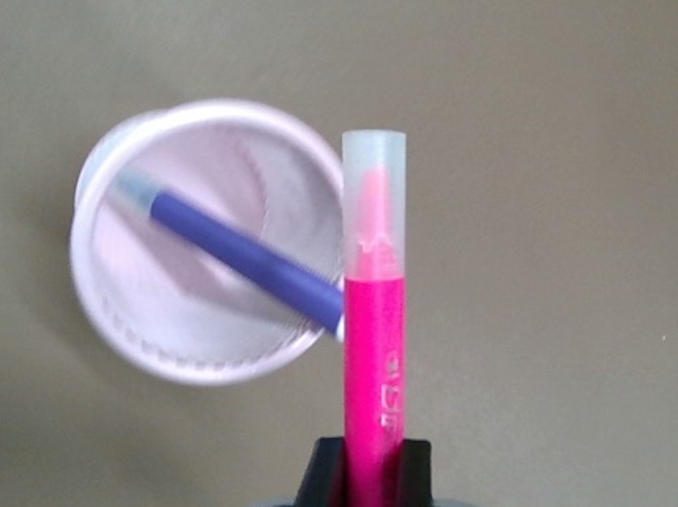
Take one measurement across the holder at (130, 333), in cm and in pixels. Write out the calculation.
True span ≈ 9.1 cm
Edges: (206, 101), (206, 384)
Apparent span = 384 - 101 = 283 px
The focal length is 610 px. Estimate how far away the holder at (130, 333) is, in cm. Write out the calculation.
Depth = focal length × true span / apparent span = 610 × 9.1 / 283 = 19.6 cm
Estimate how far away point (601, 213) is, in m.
0.43
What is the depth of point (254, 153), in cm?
26.9
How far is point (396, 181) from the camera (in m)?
0.14
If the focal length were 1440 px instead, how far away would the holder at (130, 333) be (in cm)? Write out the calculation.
Depth = focal length × true span / apparent span = 1440 × 9.1 / 283 = 46.3 cm
